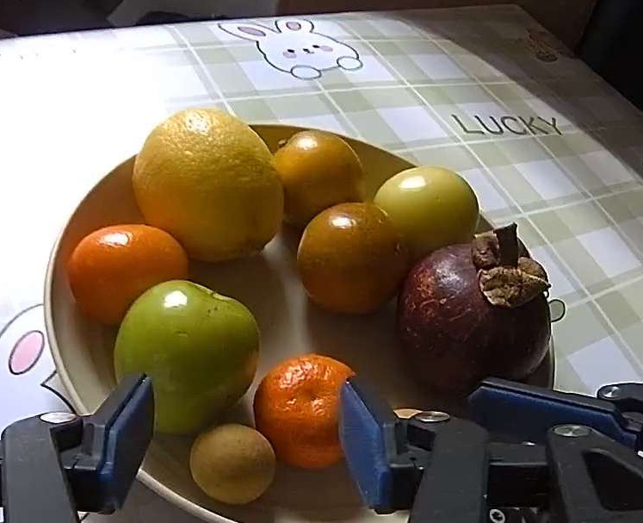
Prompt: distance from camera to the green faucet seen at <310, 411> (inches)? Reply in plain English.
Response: I can't tell, because I don't see any green faucet.

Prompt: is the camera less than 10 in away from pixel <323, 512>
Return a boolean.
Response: true

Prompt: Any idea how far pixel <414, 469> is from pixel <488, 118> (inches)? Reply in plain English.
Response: Just about 13.3 in.

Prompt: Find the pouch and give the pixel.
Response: I can't find the pouch in this picture.

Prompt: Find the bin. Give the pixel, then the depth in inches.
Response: I can't spot any bin.

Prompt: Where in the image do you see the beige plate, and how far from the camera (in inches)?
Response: <63, 293>, 8.1 in

